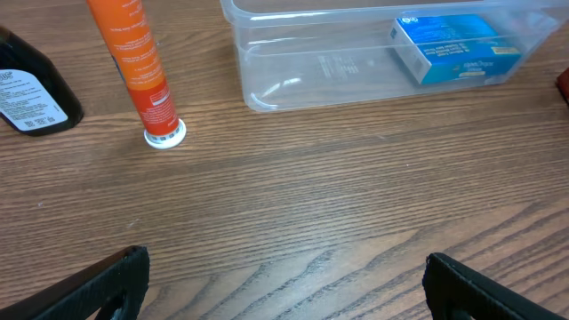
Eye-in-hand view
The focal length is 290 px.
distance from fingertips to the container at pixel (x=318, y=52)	17.3 cm.
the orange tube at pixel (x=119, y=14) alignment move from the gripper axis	Left: 8.9 cm / up: 7.5 cm.
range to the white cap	23.8 cm.
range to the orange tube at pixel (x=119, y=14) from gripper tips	15.6 cm.
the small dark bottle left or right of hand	Left.
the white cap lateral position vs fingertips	Left: 9.8 cm.
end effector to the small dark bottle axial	14.8 cm.
